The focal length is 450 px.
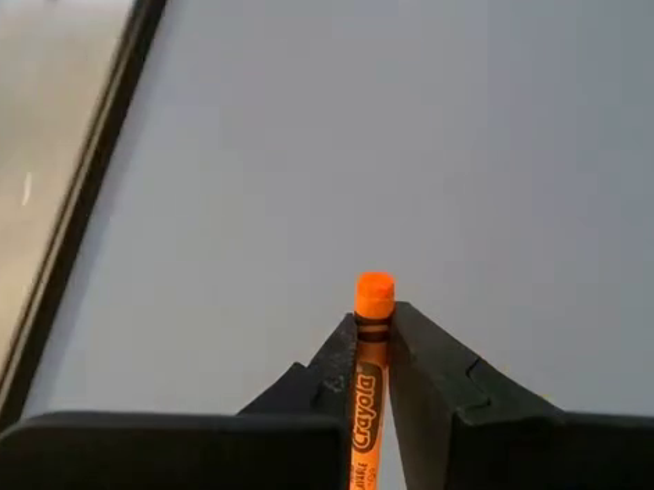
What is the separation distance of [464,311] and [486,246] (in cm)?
3.9

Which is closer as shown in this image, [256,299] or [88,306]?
[256,299]

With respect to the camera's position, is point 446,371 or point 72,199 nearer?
point 446,371

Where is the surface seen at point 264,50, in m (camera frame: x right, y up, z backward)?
(-0.051, 0.159, -0.365)

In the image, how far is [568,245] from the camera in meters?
0.242

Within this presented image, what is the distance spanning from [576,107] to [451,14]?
0.110m

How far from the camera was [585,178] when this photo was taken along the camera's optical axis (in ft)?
0.817

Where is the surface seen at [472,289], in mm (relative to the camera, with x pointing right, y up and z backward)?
(81, -25, -253)

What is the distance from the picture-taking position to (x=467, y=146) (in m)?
0.279

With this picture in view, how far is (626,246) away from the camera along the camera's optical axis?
23.2 cm

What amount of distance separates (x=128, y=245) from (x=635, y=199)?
343 millimetres

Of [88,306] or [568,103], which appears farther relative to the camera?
[88,306]

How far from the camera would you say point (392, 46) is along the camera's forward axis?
321 mm

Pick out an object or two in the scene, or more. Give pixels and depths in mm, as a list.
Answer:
- orange crayon [368, 397]: 97 mm

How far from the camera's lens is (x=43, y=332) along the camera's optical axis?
14.07 inches

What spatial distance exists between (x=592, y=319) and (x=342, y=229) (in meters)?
0.147

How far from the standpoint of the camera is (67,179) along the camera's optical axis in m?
0.388

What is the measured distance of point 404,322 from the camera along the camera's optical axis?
0.093 m
